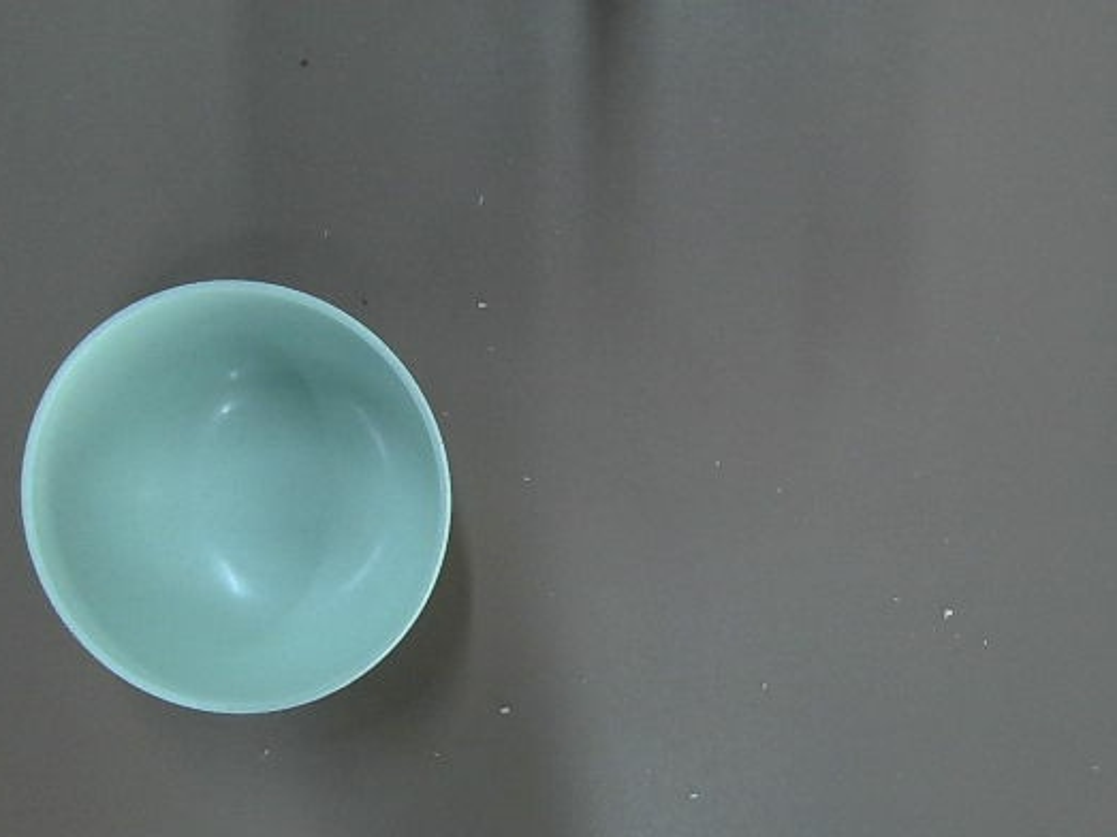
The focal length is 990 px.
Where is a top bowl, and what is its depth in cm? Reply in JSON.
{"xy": [236, 496], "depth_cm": 35.6}
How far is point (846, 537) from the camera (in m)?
0.360
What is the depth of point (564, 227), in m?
0.353
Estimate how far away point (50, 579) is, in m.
0.310
